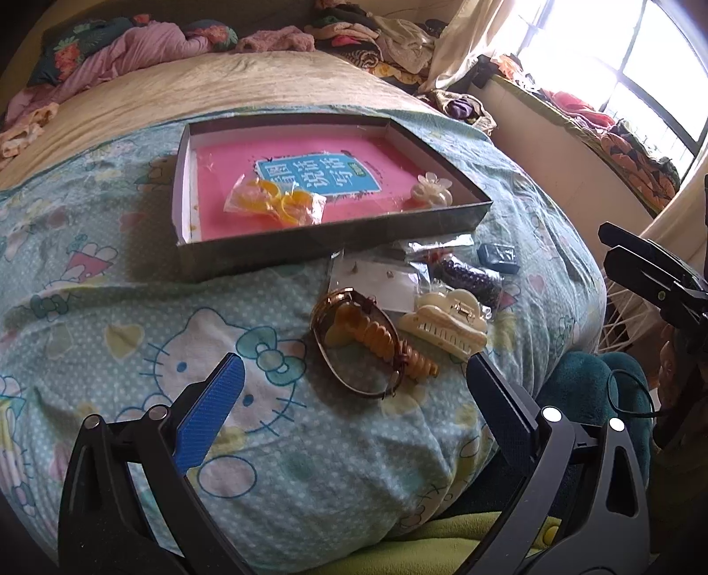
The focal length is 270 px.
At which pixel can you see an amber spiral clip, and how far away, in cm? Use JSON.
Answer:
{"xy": [385, 345], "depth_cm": 17.3}

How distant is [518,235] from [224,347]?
346 millimetres

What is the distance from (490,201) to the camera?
262 mm

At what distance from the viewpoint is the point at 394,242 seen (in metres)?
0.223

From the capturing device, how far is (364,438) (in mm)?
142

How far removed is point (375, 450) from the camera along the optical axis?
0.139m

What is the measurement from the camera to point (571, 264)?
1.104ft

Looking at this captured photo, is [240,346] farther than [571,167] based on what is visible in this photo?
No

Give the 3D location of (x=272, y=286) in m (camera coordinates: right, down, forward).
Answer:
(-0.055, 0.003, 0.181)

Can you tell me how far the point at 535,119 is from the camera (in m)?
1.210

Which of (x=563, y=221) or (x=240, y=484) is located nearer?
(x=240, y=484)

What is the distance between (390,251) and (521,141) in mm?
1798

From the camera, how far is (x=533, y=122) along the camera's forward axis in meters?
1.229

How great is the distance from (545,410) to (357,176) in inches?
11.08

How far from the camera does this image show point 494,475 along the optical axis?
17.5cm

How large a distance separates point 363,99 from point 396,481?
2.348ft

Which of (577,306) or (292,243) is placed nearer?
(292,243)

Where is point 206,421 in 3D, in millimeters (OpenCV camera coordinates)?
(-49, 46, 73)
